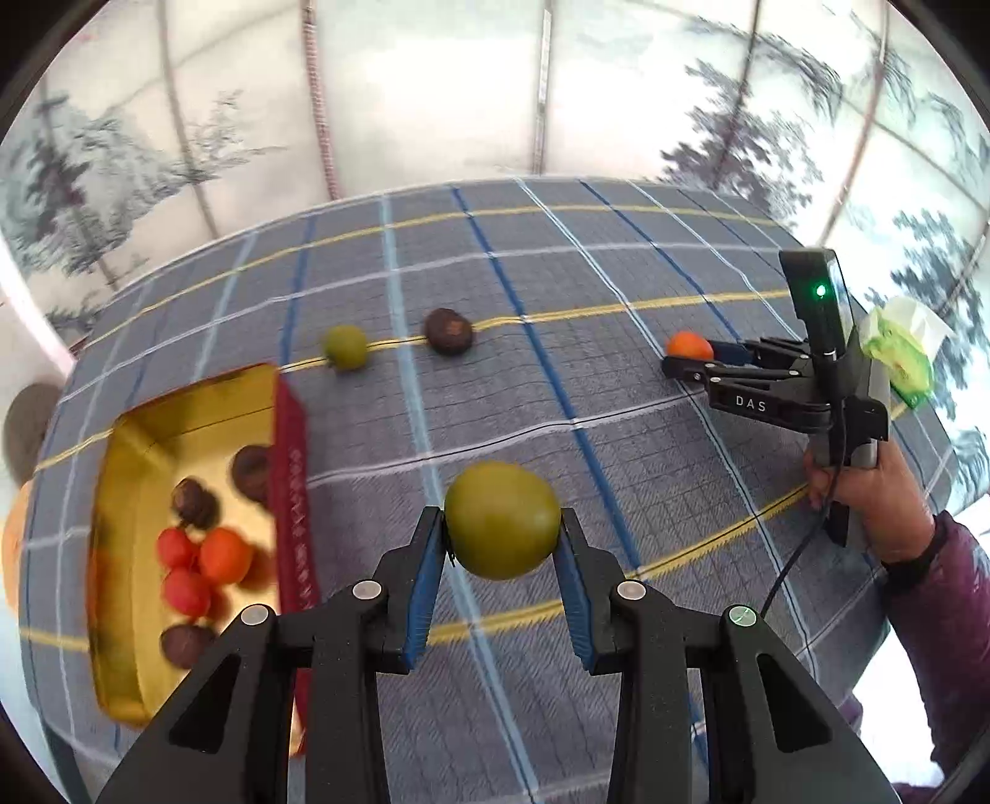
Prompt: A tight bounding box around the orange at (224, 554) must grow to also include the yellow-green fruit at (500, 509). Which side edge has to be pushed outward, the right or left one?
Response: right

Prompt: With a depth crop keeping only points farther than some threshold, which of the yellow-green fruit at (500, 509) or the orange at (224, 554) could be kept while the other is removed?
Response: the orange

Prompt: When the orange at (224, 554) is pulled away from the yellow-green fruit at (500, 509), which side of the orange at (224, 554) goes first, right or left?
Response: left

